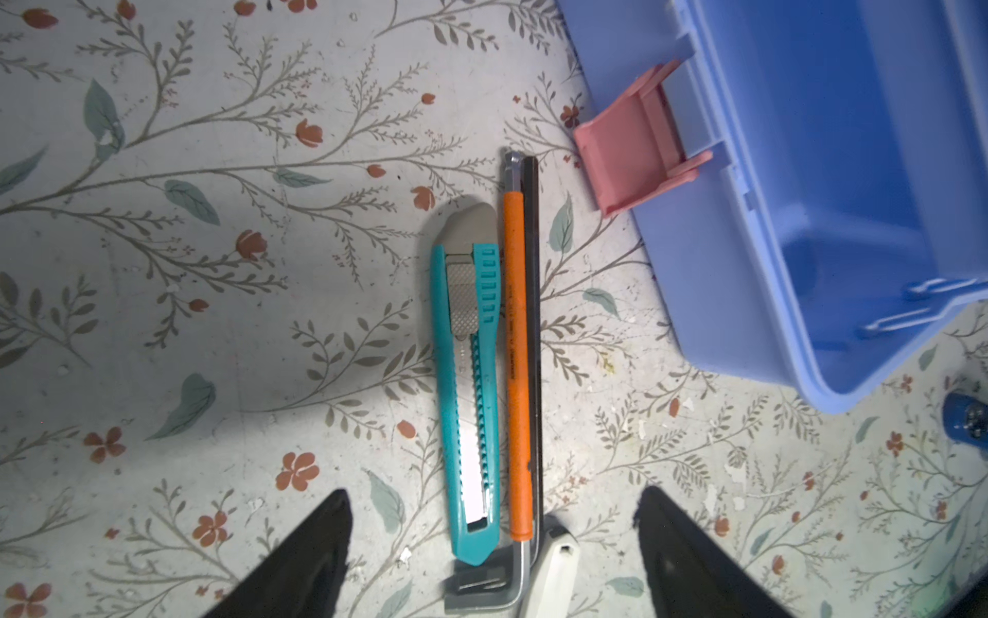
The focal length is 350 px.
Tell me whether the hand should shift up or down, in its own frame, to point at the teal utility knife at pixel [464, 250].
Go up.
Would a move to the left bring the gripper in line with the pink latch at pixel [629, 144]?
Nope.
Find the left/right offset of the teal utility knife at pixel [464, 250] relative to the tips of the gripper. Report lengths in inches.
I'd say 0.5 in left.
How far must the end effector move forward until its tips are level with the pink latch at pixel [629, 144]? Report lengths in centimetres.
Roughly 12.6 cm ahead of the tips.
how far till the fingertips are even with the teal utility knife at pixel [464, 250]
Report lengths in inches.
Approx. 3.7 in.
